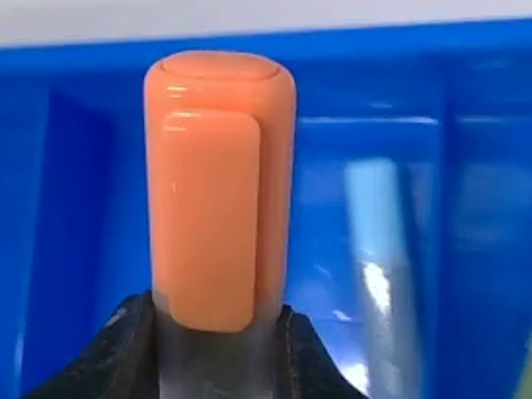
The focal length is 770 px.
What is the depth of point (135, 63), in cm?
29.6
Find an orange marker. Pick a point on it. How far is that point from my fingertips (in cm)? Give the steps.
Where the fingertips would meet: pixel (220, 324), depth ≈ 14.9 cm
Orange marker: pixel (219, 109), depth ≈ 11.0 cm
Forward = object depth − fingertip depth = 11.0 − 14.9 = -3.9 cm
Right of the fingertips ≈ 0.1 cm
Down from the fingertips ≈ -3.5 cm
Straight-line distance = √(forward² + right² + down²) = √((-3.9)² + 0.1² + (-3.5)²) = 5.2 cm
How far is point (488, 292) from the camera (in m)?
0.317
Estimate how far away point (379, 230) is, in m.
0.317
